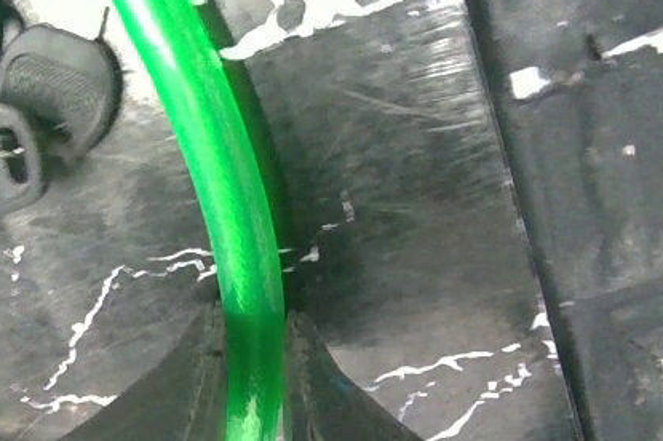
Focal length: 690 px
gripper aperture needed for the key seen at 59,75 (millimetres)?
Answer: About 24 millimetres
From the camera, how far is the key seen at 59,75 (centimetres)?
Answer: About 13.3 centimetres
